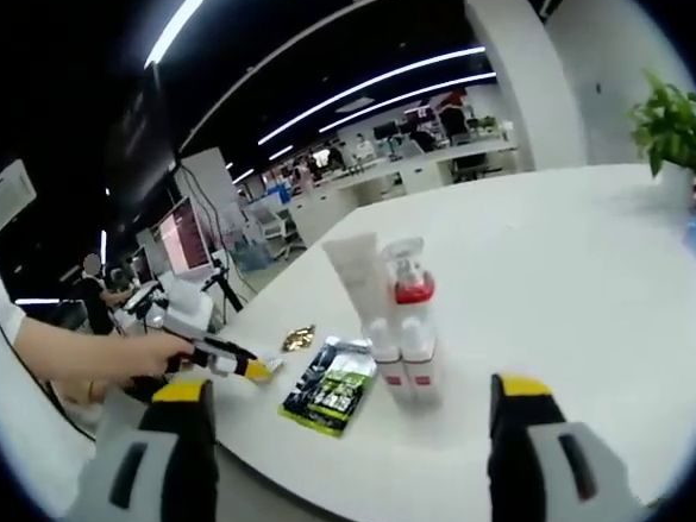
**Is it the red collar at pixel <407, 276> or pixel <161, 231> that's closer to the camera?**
Between pixel <161, 231> and the red collar at pixel <407, 276>, the nearer to the camera turns out to be the red collar at pixel <407, 276>.

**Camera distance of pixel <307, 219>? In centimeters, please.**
The z-distance from the camera to pixel <307, 219> is 308 cm.

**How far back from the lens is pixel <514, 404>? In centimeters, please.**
The distance between the lens and pixel <514, 404> is 6 cm.

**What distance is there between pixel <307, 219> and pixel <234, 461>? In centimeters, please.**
Taking depth into account, pixel <307, 219> and pixel <234, 461> are 298 cm apart.

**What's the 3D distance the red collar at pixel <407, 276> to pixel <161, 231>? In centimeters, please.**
The direct distance between the red collar at pixel <407, 276> and pixel <161, 231> works out to 95 cm.

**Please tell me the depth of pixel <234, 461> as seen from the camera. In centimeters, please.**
The z-distance from the camera to pixel <234, 461> is 23 cm.

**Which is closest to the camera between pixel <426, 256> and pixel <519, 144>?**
Between pixel <519, 144> and pixel <426, 256>, the nearer to the camera turns out to be pixel <426, 256>.

